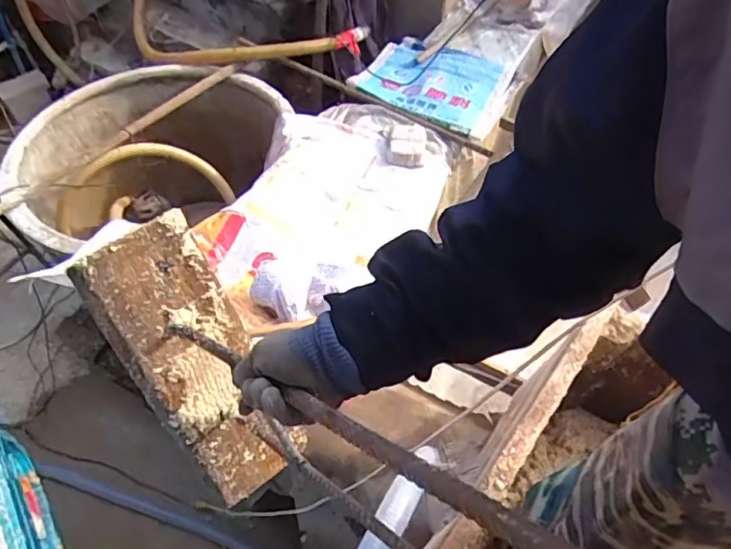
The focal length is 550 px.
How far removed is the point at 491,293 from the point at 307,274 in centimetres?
126.1

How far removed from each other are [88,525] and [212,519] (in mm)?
450

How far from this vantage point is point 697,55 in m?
0.210

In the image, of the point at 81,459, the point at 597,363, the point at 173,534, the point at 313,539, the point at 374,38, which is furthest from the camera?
the point at 374,38

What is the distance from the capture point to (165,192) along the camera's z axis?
262.4cm

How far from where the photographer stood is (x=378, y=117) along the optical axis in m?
2.177

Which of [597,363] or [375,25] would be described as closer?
[597,363]

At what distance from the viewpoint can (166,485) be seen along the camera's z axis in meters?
2.155

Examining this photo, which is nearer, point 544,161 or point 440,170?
point 544,161

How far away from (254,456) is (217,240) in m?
1.036

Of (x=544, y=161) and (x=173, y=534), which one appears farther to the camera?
(x=173, y=534)

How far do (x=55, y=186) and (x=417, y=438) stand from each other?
1733 millimetres

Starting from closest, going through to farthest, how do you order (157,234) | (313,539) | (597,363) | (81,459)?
(157,234) < (597,363) < (313,539) < (81,459)

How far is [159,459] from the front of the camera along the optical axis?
2.245 meters

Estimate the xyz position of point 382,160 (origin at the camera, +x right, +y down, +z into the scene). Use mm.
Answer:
(64, -421, 2039)

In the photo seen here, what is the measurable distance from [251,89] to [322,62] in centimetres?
34.3

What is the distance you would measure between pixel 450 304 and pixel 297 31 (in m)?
2.453

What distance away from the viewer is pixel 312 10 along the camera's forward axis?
2.488m

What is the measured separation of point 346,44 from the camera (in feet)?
7.663

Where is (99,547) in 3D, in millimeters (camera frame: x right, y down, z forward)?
(-926, 950, 1921)

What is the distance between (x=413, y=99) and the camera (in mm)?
2238

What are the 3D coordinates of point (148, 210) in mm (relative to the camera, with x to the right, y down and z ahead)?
(-1002, -297, 2543)

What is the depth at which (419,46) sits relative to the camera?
242.3 centimetres
